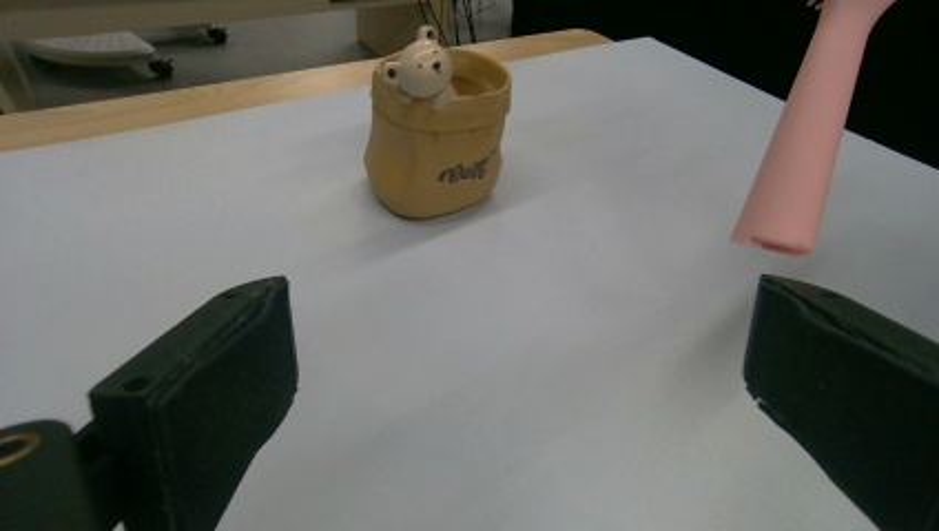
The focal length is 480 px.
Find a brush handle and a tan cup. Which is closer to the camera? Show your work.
Brush handle: pixel (785, 209), depth ≈ 18.9 cm
Tan cup: pixel (432, 151), depth ≈ 26.0 cm
Compare the depths: 18.9 < 26.0
Answer: brush handle
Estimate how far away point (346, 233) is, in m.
0.28
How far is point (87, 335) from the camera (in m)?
0.21
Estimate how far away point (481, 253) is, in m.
0.28
